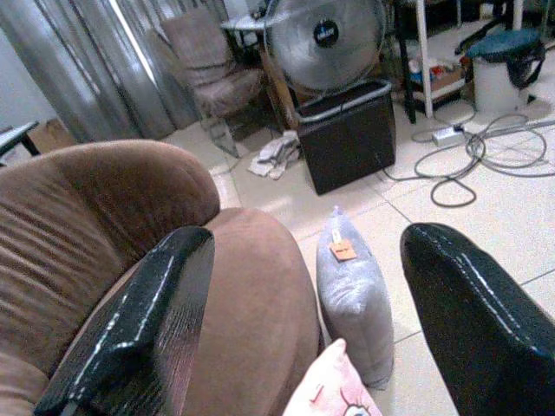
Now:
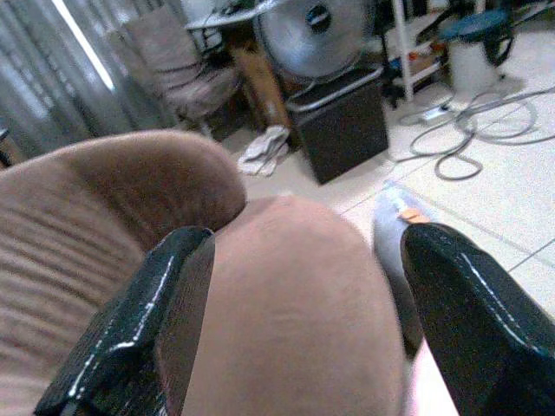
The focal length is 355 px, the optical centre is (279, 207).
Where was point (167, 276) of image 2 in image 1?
on the gripper
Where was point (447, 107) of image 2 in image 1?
[462, 128]
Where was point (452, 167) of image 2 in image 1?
[447, 193]
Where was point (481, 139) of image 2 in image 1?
[487, 166]
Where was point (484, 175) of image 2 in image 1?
[477, 206]
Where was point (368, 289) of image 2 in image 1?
[278, 314]
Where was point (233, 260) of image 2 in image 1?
hidden
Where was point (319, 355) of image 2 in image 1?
[210, 370]
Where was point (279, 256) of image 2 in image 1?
[218, 270]
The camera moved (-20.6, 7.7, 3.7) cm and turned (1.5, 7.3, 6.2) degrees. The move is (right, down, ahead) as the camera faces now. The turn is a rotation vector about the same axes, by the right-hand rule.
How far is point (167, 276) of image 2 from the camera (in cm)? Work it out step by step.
In image 1: it moves with the camera, so can't triangulate
Depth by eye: about 7.0 cm
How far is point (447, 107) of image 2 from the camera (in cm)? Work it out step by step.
In image 1: (462, 128)
Lens distortion: small
With the camera's turn undone = (462, 128) rotated by (-1.5, -7.3, -6.2) degrees = (399, 126)
Disparity in x = 399 - 447 = -48 px
Pixels from centre = 399 - 279 = 120 px
Depth = (focal length * move right - pixels from centre * move ahead) / disparity = (355 * (-20.6) - 120 * 3.7) / (-48) = (-7313 - 444) / (-48) = -7757 / (-48) = 161.6 cm
